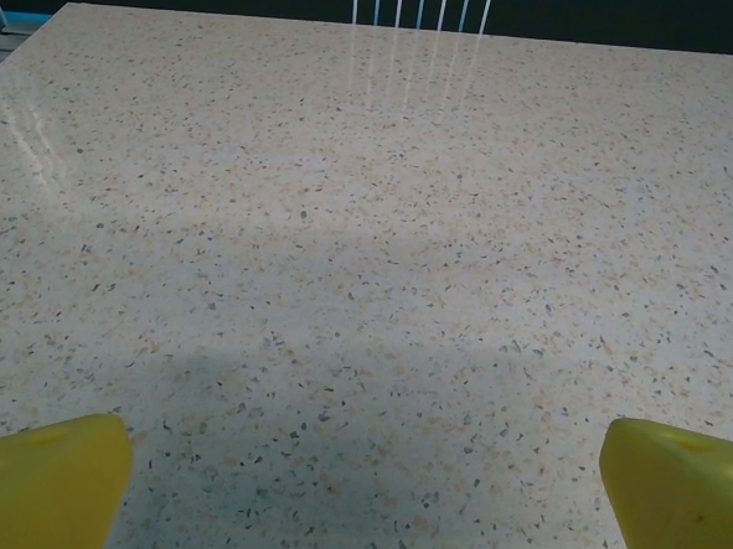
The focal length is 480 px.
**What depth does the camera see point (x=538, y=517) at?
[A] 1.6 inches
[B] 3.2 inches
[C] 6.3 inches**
C

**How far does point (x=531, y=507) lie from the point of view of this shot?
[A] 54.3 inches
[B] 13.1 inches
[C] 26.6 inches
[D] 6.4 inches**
D

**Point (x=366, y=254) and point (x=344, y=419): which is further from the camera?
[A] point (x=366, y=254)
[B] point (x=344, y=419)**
A

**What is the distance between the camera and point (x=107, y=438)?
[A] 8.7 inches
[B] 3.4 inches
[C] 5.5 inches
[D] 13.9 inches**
B

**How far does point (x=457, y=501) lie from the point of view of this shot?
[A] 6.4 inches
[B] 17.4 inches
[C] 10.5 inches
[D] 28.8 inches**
A

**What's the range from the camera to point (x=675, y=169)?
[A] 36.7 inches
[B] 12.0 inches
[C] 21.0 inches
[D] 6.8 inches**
B

